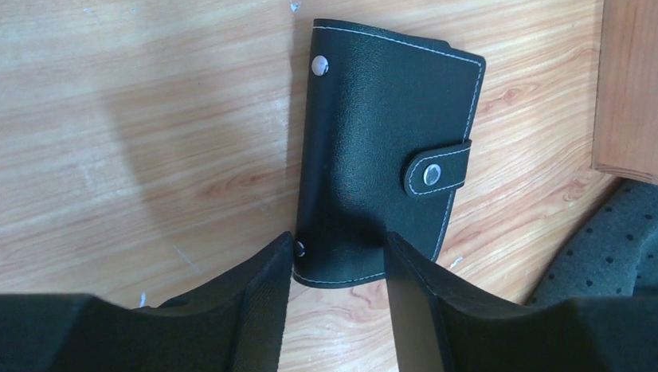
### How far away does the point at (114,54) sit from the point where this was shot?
around 4.2 in

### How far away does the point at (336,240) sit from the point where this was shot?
around 5.4 in

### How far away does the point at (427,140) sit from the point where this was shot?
around 5.6 in

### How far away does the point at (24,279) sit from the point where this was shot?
around 4.5 in

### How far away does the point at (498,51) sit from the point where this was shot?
around 6.7 in

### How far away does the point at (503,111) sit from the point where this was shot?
around 7.2 in

